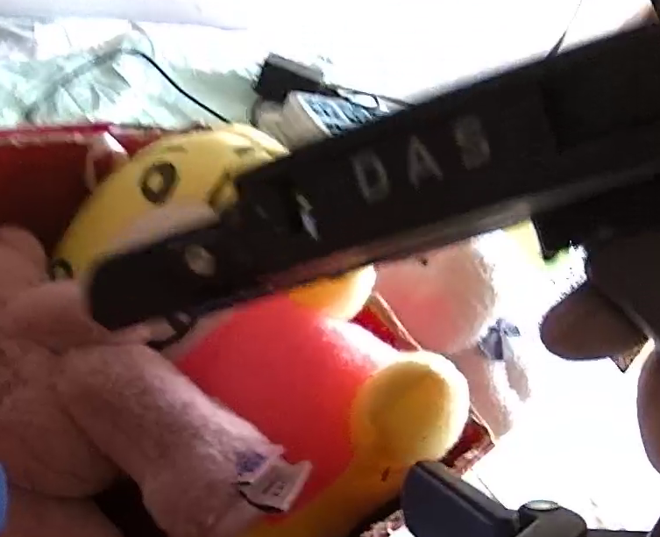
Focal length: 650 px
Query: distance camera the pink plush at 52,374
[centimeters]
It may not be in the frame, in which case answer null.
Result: ~18.5 centimeters.
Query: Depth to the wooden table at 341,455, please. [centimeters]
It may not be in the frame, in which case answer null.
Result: null
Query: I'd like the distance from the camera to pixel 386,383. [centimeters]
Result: ~18.9 centimeters.
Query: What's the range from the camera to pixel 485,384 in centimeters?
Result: ~33.6 centimeters.
